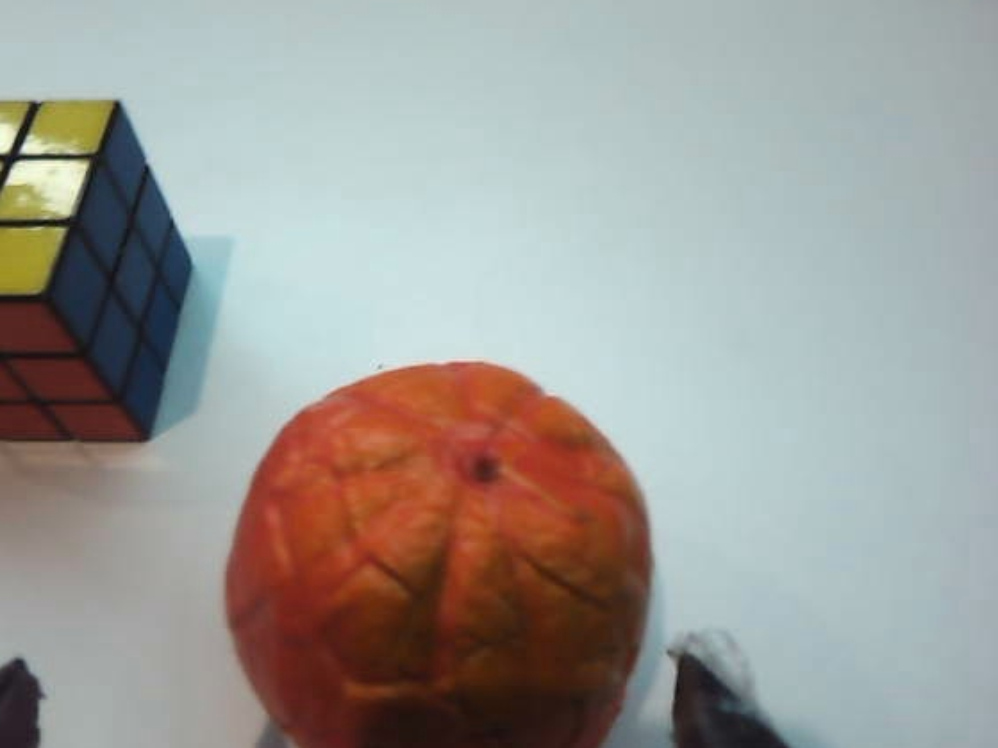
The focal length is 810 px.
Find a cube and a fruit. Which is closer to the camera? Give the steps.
Cube: pixel (24, 266), depth ~ 15.9 cm
Fruit: pixel (436, 584), depth ~ 10.7 cm
Depths: 10.7 < 15.9
Closer to the camera: fruit
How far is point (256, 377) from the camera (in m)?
0.211
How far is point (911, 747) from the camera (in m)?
0.157
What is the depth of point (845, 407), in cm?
19.8
